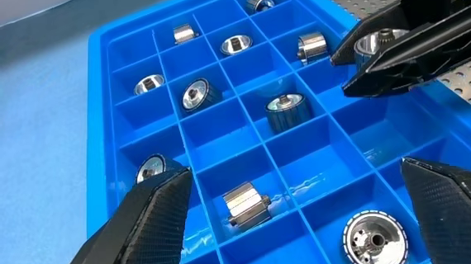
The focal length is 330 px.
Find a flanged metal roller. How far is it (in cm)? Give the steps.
Pixel: (375, 239)
Edge pixels: (342, 243), (407, 243)
Apparent size = 407 − 342 = 65 px
True size ≈ 3.6 cm
Distance from the camera = focal length × true size ÷ apparent size = 330 × 3.6 ÷ 65 = 18.3 cm
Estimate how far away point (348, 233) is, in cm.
19.2
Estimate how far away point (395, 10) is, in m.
0.201
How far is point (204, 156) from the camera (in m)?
0.268
